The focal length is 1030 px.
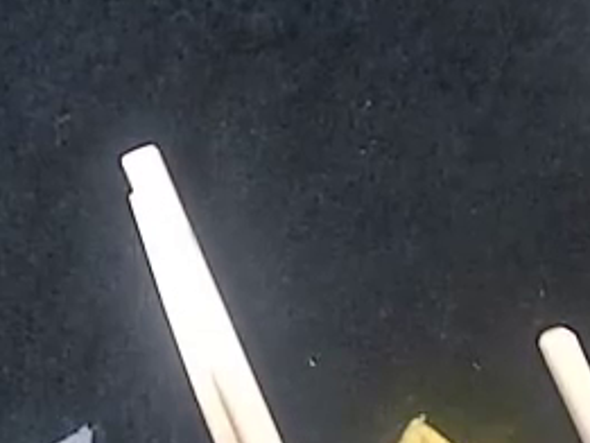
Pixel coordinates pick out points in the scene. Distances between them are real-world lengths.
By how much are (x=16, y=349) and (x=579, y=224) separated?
0.301 feet

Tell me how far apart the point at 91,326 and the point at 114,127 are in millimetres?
32

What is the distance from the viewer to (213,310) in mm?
158

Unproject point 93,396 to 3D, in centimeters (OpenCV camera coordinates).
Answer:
(-3.2, 2.7, 15.8)

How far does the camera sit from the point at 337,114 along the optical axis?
0.167 metres

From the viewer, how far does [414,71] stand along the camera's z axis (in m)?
0.169

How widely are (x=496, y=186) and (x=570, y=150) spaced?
0.013 meters

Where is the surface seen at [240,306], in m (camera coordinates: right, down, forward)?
(-0.009, 0.013, 0.162)

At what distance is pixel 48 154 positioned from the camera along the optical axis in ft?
0.529

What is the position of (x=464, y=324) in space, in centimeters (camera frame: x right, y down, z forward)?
(2.7, 1.6, 16.6)

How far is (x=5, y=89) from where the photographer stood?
162 millimetres

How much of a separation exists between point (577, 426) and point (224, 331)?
58 millimetres

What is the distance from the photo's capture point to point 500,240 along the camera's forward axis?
168mm

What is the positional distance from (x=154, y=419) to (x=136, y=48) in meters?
0.059

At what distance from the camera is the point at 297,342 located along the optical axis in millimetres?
163

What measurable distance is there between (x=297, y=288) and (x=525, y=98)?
4.7 cm

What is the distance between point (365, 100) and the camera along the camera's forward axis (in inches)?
6.60

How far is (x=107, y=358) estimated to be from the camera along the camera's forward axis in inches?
6.25
